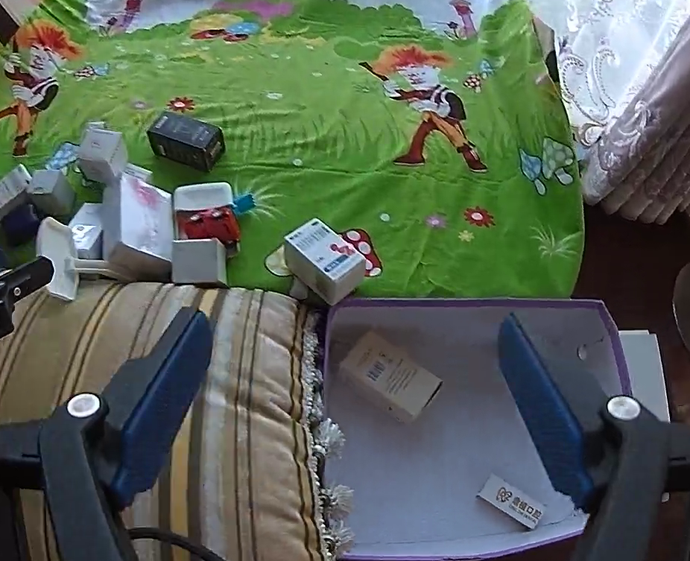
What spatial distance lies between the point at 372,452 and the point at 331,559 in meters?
0.196

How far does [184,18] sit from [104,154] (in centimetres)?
40.2

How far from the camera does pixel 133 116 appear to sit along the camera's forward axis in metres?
0.534

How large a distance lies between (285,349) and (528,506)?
1.074 feet

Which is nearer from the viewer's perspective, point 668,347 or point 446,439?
point 446,439

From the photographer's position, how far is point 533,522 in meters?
0.431

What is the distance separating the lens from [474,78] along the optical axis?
62.1 cm

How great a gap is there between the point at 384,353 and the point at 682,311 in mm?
1184

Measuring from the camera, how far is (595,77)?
999mm

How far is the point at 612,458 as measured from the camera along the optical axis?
0.072 m

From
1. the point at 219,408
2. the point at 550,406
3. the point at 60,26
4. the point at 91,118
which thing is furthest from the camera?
the point at 60,26

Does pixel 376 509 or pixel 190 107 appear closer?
pixel 376 509

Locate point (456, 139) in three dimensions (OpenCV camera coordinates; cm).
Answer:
(14.4, -17.9, 55.8)

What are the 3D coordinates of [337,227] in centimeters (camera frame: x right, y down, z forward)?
(-0.7, -5.6, 48.3)

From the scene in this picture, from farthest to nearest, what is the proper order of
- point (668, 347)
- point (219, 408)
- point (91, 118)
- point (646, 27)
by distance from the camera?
point (668, 347) → point (646, 27) → point (91, 118) → point (219, 408)

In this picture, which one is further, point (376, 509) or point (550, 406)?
point (376, 509)

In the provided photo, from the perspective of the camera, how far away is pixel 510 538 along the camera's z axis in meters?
0.421

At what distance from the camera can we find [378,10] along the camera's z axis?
2.239 feet

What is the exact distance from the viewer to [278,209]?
1.598 ft

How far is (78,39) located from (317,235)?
1.897ft

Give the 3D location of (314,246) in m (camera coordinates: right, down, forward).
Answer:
(-0.028, -0.031, 0.419)

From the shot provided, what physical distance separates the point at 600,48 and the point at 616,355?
0.886 meters

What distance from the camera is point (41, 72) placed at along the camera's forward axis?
549 millimetres
